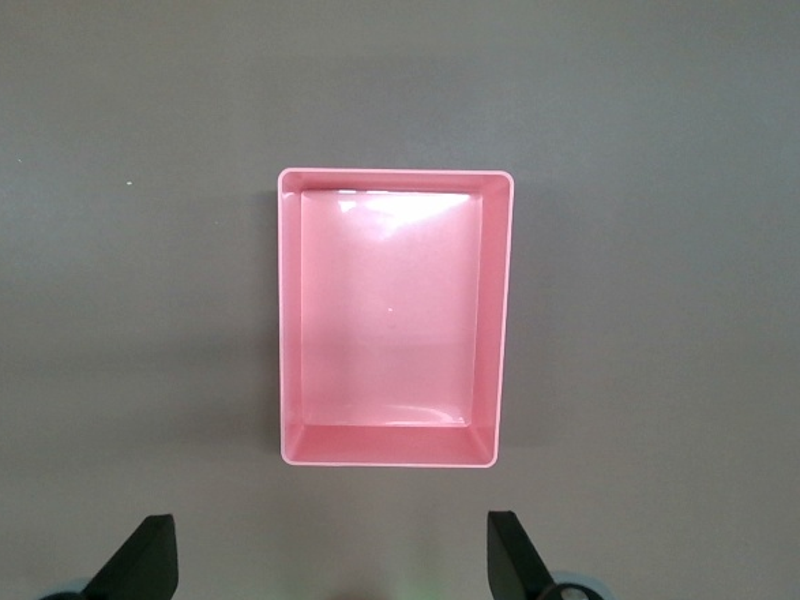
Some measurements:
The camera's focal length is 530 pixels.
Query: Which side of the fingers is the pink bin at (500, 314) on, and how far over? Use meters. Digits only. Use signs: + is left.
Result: -0.158
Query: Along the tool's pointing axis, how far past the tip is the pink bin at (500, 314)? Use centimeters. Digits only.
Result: 40.8
